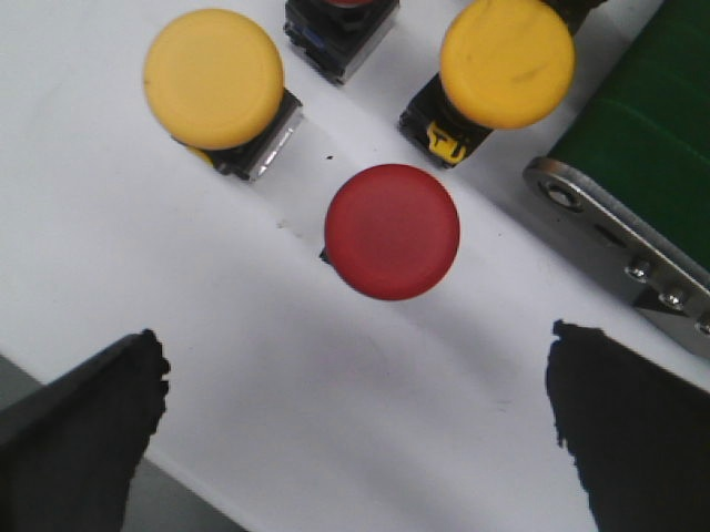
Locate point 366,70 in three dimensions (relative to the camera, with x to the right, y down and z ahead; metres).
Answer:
(0.004, -0.071, 0.226)

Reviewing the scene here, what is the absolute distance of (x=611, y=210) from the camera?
0.515ft

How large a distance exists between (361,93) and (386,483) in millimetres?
160

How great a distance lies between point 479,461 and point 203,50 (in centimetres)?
18.6

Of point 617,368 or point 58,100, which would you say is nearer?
point 617,368

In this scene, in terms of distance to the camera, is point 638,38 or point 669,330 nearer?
point 638,38

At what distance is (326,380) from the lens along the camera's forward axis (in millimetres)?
223

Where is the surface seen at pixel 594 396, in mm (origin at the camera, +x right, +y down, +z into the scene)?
(39, 25, 90)

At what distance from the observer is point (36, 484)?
6.4 cm

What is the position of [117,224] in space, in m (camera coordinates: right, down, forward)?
(-0.096, -0.007, 0.219)

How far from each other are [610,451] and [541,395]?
0.496ft

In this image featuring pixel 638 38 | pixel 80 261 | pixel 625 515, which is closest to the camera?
pixel 625 515

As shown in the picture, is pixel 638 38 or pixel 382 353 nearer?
pixel 638 38

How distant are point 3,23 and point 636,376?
9.92 inches

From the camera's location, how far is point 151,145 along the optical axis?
0.220 m

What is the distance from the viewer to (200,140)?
0.148 meters

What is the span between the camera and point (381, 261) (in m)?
0.150

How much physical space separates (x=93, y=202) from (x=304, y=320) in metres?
0.097

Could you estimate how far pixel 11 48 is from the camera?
21.8 cm

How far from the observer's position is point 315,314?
0.732 feet

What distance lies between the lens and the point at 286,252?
8.78 inches

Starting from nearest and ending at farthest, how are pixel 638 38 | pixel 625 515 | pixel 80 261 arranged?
pixel 625 515
pixel 638 38
pixel 80 261

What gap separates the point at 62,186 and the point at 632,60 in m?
0.209
